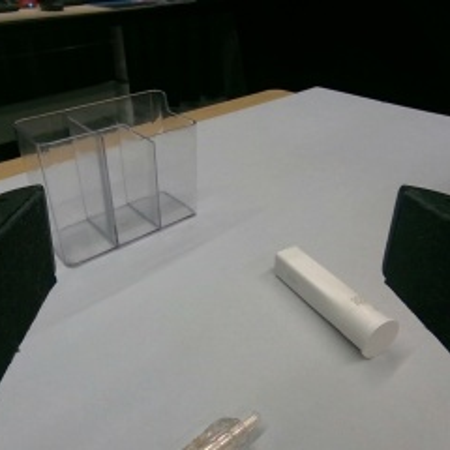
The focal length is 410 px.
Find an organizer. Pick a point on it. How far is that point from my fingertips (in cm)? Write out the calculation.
Where the fingertips would meet: at (209, 207), depth ≈ 10.8 cm
Organizer: at (107, 150), depth ≈ 29.1 cm
Forward = object depth - fingertip depth = 29.1 - 10.8 = 18.3 cm
Right of the fingertips ≈ -6.4 cm
Down from the fingertips ≈ -4.9 cm
Distance = sqrt(forward^2 + right^2 + down^2) = sqrt(18.3^2 + (-6.4)^2 + (-4.9)^2) = 20.0 cm
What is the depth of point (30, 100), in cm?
179.6
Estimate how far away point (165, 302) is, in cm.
28.1
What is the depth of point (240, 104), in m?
0.730
